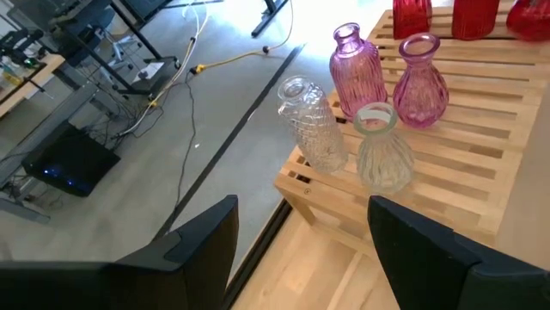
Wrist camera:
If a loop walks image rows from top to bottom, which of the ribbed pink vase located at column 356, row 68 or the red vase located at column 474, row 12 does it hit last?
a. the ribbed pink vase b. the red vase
a
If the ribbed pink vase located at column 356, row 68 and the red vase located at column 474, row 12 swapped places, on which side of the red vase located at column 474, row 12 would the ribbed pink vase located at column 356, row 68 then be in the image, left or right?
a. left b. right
b
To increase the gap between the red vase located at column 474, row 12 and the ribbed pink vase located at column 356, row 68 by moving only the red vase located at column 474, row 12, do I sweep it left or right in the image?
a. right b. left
a
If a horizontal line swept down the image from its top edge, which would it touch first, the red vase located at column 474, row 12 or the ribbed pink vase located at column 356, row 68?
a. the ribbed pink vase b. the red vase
b
